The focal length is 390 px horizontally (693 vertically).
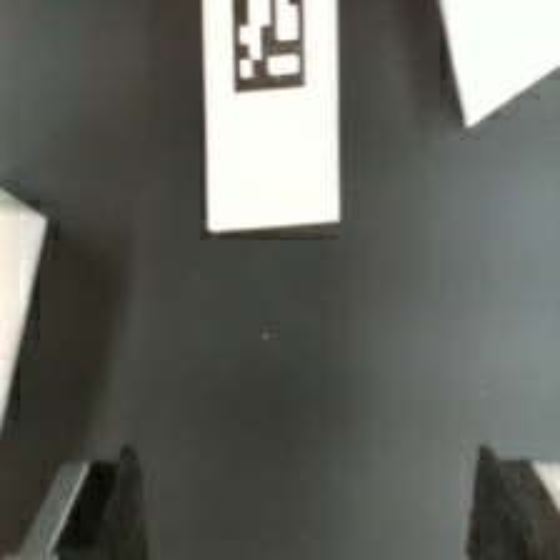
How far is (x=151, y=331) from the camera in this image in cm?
14.0

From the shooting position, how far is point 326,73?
0.112 metres

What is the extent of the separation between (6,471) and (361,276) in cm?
13.1

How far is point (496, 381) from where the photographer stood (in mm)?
142

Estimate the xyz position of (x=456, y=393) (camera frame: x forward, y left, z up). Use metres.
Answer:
(0.142, -0.062, -0.024)

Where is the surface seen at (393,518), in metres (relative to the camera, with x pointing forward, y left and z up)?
(0.141, -0.039, -0.049)

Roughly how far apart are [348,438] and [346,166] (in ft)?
0.180

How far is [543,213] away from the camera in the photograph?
0.467 ft

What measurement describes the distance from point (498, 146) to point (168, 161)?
0.387 feet

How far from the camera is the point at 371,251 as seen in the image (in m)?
0.142

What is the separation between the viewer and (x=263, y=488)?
14.1 cm

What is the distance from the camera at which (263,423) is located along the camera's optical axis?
14.1 centimetres

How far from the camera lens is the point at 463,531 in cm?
14.2

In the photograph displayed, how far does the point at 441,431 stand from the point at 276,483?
6.0 cm

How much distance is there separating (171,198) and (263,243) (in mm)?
34

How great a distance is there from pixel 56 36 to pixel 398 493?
0.152 metres

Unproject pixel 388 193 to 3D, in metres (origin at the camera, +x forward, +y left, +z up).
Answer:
(0.142, -0.038, 0.017)

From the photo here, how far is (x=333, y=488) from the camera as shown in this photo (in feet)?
0.463
